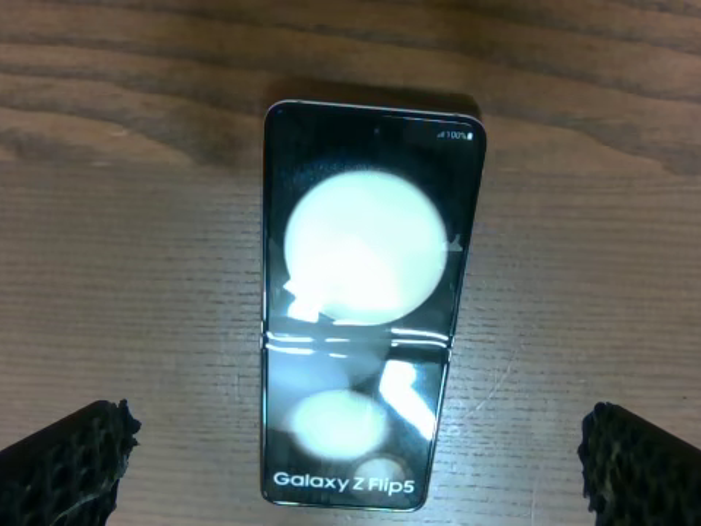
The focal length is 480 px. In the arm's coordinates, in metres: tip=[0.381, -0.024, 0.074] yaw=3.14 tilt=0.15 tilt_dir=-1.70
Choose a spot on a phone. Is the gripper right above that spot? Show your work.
Phone: at (374, 168)
Going straight down, the gripper lands at: (353, 295)
Offset right in the picture ≈ 0.007 m
Offset up in the picture ≈ 0.044 m
Picture right, in the arm's axes = (cos(yaw), sin(yaw)) = (cos(3.14), sin(3.14)) = (-1.000, 0.002)
Picture up, in the arm's axes = (-sin(yaw), cos(yaw)) = (-0.002, -1.000)
Move = offset right × picture right + offset up × picture up = 0.007 × (-1.000, 0.002) + 0.044 × (-0.002, -1.000) = (-0.007, -0.044) m
Goal = tip + move = (0.381, -0.024) + (-0.007, -0.044) = (0.374, -0.068) m
Distance to move = √((-0.007)² + (-0.044)²) = 0.045 m
Lined up (within 0.02 m)? 0.045 ≥ 0.02, so no
